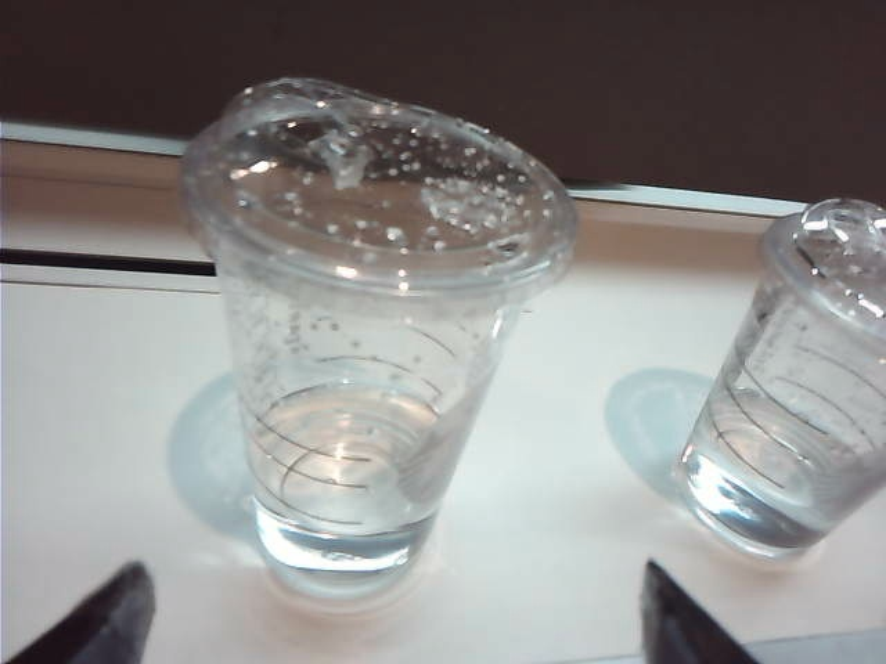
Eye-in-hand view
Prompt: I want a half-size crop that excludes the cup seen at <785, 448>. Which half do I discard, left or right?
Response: right

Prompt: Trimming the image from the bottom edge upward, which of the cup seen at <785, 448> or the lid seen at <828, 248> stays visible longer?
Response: the lid

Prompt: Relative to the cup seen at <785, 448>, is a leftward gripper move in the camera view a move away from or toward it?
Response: away from

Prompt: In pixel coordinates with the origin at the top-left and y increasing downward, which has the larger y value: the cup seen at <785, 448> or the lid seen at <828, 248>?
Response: the cup

